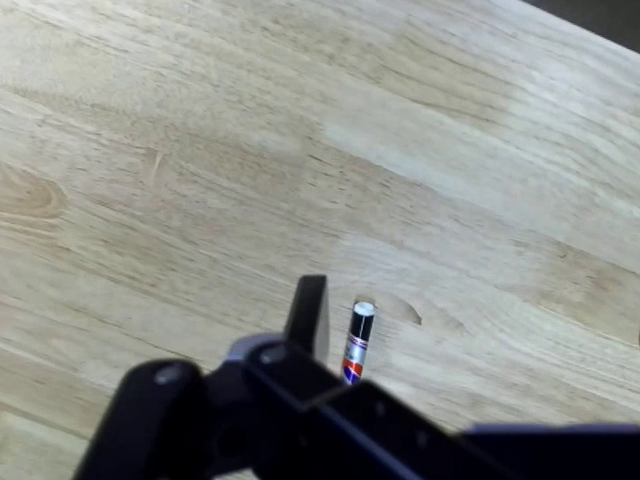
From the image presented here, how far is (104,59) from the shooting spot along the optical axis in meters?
0.417

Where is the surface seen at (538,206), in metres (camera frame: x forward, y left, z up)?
(0.411, -0.157, 0.024)

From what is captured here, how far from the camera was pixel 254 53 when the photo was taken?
1.324 ft

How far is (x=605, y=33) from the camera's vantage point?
992 millimetres

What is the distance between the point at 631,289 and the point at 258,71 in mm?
315

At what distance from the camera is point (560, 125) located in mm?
393

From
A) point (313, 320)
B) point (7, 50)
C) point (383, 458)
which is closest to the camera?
point (383, 458)

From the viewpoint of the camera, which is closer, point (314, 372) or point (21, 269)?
point (314, 372)

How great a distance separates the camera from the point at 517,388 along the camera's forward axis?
1.495ft

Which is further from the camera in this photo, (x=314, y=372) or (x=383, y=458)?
(x=314, y=372)

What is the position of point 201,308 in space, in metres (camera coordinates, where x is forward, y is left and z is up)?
(0.464, 0.089, -0.052)

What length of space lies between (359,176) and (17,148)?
244mm

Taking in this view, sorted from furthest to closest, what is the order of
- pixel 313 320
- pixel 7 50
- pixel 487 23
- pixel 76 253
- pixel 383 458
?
1. pixel 76 253
2. pixel 7 50
3. pixel 487 23
4. pixel 313 320
5. pixel 383 458

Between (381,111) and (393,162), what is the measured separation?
0.037 m

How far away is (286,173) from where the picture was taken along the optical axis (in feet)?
1.396

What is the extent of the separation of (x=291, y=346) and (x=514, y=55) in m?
0.331

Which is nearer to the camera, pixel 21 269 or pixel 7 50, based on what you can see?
pixel 7 50

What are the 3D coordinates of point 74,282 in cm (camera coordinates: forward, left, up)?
(46.9, 18.5, -3.2)

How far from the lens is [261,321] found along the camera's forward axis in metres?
0.462

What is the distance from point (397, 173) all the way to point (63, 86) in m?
0.240

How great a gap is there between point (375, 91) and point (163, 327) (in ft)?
0.794

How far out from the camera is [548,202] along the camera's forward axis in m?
0.410

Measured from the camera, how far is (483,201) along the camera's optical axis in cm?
41.5
